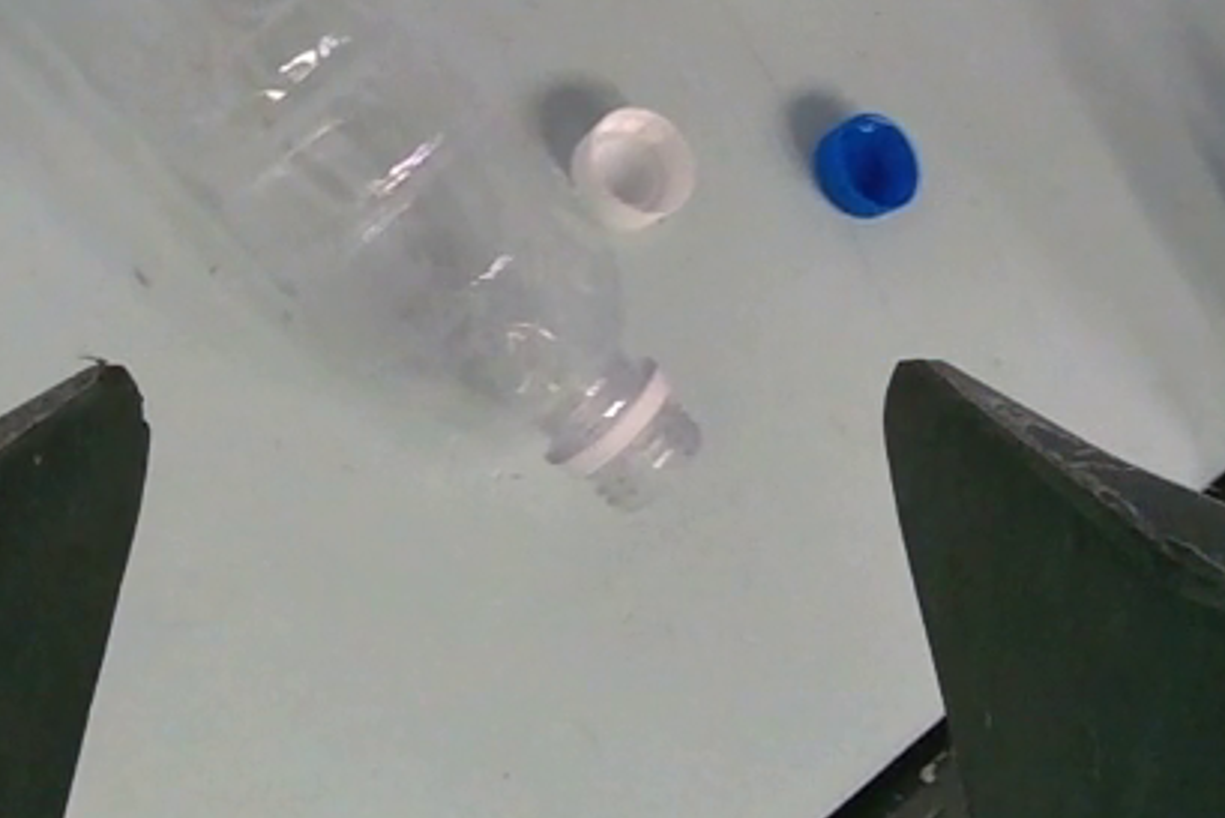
[request] Set the gripper width for the white cap at (633, 175): how wide is it? Roughly is fine. Say it as you would aloud.
[reply] Three centimetres.
[request] How far is the white cap at (633, 175) to the blue cap at (864, 154)? Roughly is fine. Say it as you would aloud.
[reply] Eight centimetres.
[request] Can you tell how far the blue cap at (864, 154) is from the camera? Roughly is fine. Say it as you would aloud.
[reply] Thirty-nine centimetres.
